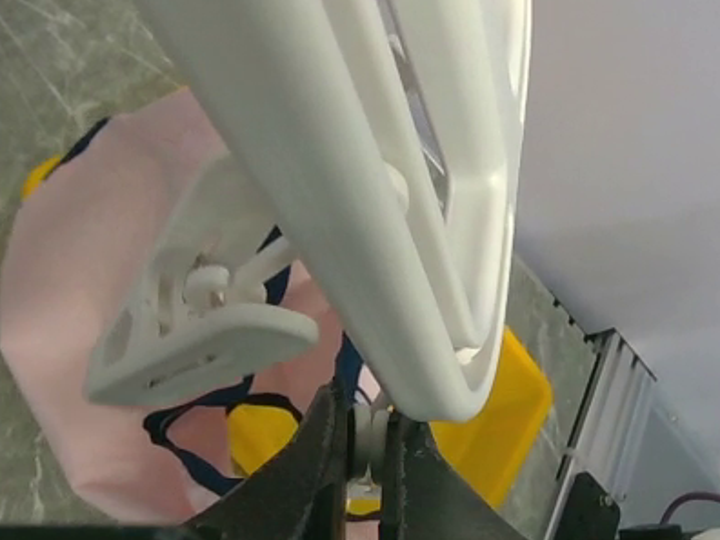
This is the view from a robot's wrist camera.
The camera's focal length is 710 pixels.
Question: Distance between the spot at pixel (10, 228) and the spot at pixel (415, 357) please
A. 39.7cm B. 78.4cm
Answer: A

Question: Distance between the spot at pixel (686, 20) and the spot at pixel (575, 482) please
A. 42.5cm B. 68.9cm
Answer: A

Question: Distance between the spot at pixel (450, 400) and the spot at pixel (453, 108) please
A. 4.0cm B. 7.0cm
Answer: B

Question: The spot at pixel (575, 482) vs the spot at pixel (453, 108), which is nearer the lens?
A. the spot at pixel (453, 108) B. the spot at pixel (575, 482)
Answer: A

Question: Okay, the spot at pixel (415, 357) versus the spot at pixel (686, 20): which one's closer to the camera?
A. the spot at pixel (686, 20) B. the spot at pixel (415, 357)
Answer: B

